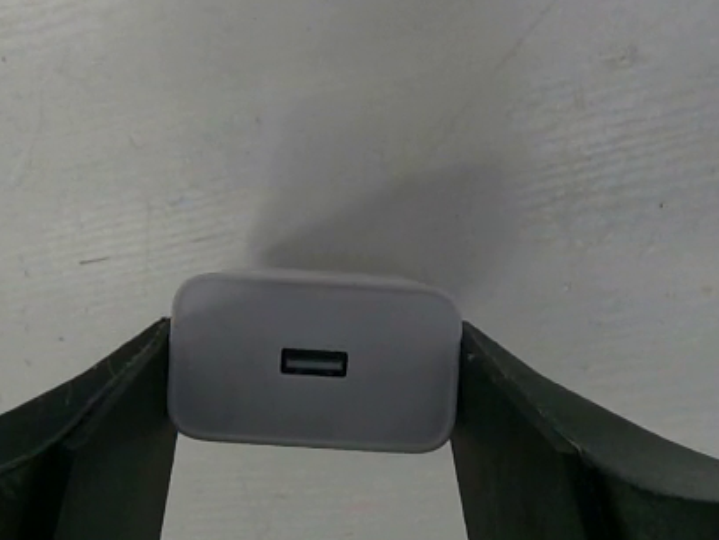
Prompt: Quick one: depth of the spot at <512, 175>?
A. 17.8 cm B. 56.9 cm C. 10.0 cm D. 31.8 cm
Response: A.

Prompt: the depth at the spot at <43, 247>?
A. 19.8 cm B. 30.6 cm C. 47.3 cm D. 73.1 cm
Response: A.

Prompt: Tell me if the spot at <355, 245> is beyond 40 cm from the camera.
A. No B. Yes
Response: A.

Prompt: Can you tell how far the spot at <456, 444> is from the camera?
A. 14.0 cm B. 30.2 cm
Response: A.

